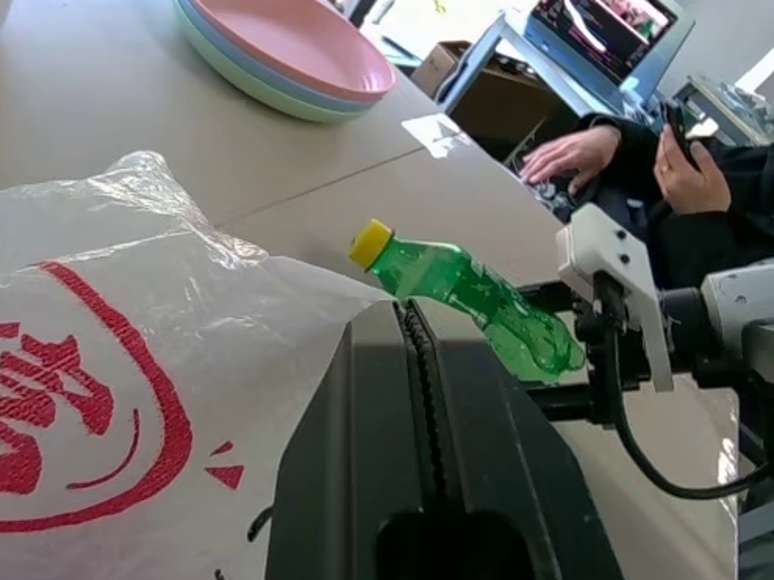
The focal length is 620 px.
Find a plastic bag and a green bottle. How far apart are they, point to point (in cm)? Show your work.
Plastic bag: pixel (69, 424), depth ≈ 12.4 cm
Green bottle: pixel (530, 341), depth ≈ 32.8 cm
Difference across the image ≈ 15.4 cm
Depth difference = 32.8 - 12.4 = 20.4 cm
Total distance = sqrt(difference across the image^2 + depth difference^2) = sqrt(15.4^2 + 20.4^2) = 25.6 cm
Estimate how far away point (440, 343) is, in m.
0.079
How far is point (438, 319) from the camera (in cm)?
8.6
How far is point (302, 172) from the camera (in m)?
0.449
